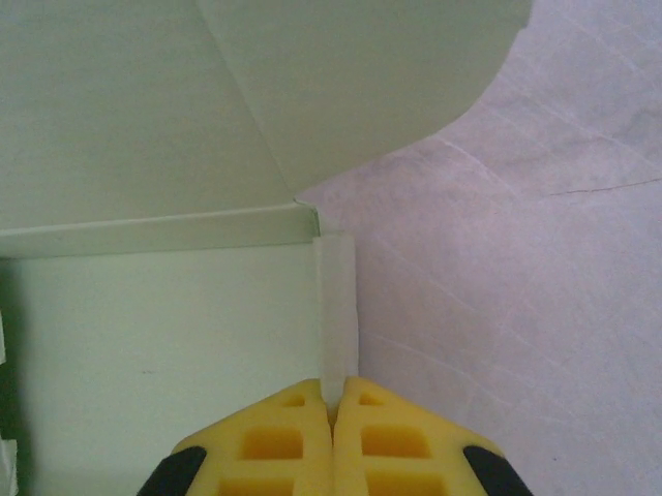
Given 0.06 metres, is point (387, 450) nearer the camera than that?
no
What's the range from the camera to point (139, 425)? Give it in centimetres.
I'd say 13.5 centimetres.
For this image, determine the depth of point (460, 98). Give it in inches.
Point (460, 98) sits about 4.6 inches away.
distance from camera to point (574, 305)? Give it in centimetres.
It's roughly 11.3 centimetres from the lens.
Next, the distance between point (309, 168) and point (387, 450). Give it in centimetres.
Straight line: 7.9 centimetres.
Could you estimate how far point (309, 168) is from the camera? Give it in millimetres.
I'd say 122 millimetres.
